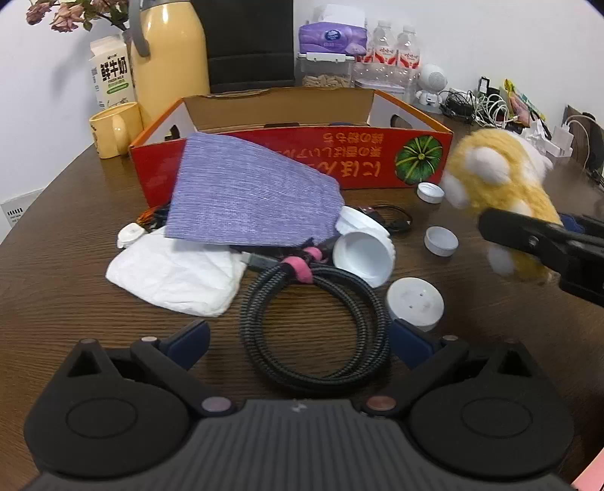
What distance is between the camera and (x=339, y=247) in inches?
7.21

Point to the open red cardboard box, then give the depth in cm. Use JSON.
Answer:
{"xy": [296, 155], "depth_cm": 24.7}

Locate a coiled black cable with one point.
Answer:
(317, 321)

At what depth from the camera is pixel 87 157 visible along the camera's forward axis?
0.411 m

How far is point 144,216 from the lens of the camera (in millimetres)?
236

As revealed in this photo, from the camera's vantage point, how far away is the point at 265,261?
0.188m

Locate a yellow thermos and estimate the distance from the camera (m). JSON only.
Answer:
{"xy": [170, 57], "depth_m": 0.340}

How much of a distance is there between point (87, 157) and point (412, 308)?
0.582m

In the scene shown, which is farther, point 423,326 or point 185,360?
point 423,326

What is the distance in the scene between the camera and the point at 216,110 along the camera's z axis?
399 mm

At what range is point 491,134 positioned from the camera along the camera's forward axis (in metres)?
0.130

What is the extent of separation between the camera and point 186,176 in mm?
190

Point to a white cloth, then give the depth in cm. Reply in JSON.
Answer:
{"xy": [177, 276], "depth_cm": 18.2}

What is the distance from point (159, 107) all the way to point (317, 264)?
0.414 m

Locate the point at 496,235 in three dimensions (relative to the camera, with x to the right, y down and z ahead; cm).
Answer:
(10.6, -0.9, 12.6)

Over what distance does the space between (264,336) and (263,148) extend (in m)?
0.156

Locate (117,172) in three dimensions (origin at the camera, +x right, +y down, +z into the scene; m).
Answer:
(-0.269, -0.118, 0.342)

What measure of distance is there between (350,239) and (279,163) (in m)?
0.095

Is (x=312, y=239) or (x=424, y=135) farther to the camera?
(x=424, y=135)

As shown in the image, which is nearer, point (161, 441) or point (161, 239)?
point (161, 441)

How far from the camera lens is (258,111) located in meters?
0.415

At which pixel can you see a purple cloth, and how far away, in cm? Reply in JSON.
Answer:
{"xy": [245, 200], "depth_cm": 19.8}
